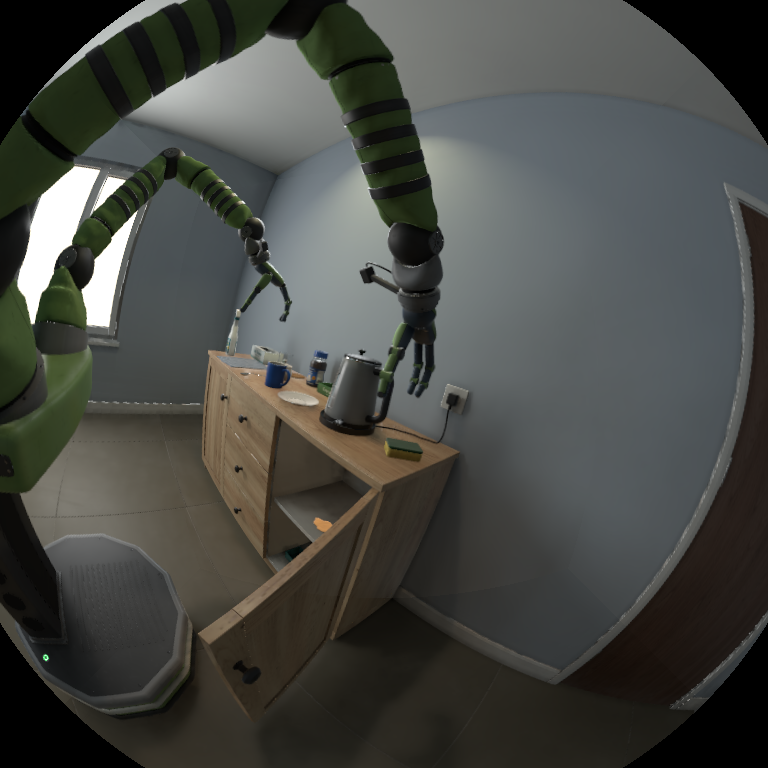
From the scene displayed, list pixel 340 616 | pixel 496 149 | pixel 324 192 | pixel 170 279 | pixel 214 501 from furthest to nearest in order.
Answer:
pixel 170 279, pixel 324 192, pixel 214 501, pixel 496 149, pixel 340 616

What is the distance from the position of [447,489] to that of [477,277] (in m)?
0.747

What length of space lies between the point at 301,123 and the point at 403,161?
197.1cm

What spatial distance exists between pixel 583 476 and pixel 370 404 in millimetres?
683

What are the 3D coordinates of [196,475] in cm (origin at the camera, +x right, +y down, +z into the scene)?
(-120.8, 59.0, 140.0)

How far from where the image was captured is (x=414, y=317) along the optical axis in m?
0.402

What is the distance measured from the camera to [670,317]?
1.489ft

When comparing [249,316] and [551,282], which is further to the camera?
[249,316]

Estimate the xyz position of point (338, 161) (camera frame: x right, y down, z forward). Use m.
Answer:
(-0.311, -1.521, 1.412)

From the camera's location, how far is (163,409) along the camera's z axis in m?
1.930

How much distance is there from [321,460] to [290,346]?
2.543 ft

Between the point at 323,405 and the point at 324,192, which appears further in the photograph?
the point at 324,192

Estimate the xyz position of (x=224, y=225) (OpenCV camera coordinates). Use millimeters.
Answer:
(-1438, -1429, 1873)

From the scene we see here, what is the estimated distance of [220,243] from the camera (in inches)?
75.45

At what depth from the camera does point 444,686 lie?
53.2 cm

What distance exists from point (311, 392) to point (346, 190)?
120.0 cm

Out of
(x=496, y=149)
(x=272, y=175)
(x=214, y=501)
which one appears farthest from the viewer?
(x=272, y=175)

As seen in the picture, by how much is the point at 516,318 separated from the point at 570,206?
18.45 inches

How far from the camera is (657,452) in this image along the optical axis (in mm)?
474

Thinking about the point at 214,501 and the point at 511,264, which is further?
the point at 214,501

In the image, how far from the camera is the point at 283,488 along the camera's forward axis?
36.67 inches

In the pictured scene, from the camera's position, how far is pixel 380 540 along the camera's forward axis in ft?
2.139

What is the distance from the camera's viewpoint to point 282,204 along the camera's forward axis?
1.833 metres
